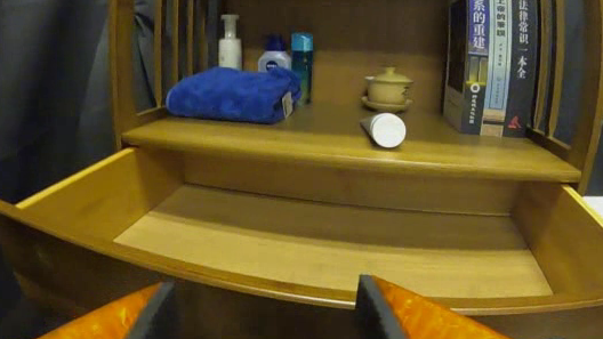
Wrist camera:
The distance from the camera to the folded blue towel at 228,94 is 50 centimetres.
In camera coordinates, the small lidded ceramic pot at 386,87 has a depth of 59 centimetres.
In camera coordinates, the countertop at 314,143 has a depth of 44 centimetres.
